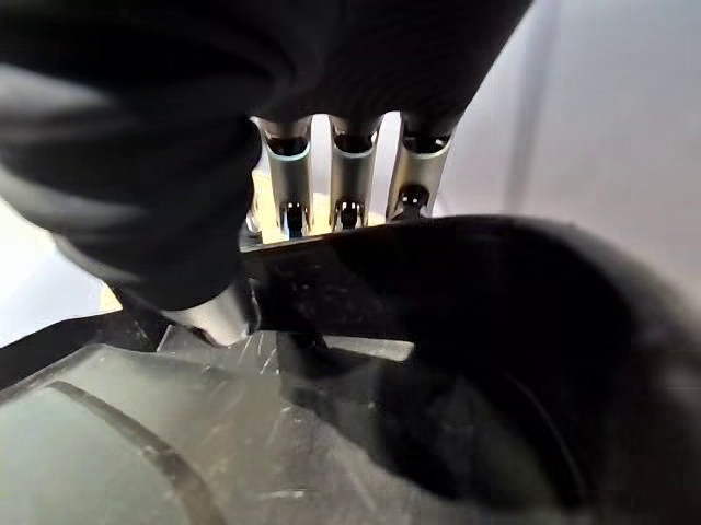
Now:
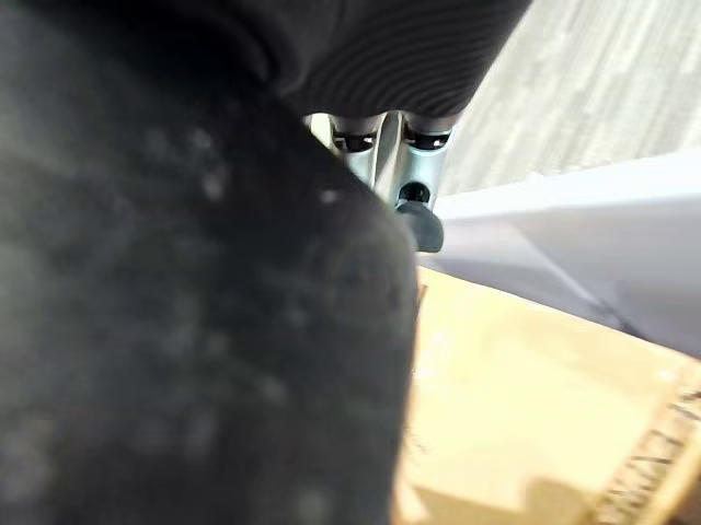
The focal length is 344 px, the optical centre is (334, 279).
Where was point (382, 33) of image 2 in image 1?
on the gripper
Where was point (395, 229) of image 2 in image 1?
moved
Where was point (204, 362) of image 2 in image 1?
moved
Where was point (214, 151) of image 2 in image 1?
moved
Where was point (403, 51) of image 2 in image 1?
on the gripper
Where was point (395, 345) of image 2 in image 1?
moved
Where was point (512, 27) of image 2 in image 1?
on the gripper
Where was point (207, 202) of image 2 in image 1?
moved
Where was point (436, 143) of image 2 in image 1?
on the gripper
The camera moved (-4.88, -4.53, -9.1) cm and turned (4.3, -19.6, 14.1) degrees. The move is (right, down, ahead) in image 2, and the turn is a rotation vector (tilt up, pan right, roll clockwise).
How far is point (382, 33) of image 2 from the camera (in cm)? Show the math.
Same point in image 1: it moves with the camera, so can't triangulate
Depth by eye ~ 6.1 cm
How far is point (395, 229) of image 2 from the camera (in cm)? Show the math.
Same point in image 1: it moved, so can't triangulate
Depth by eye ~ 7.3 cm
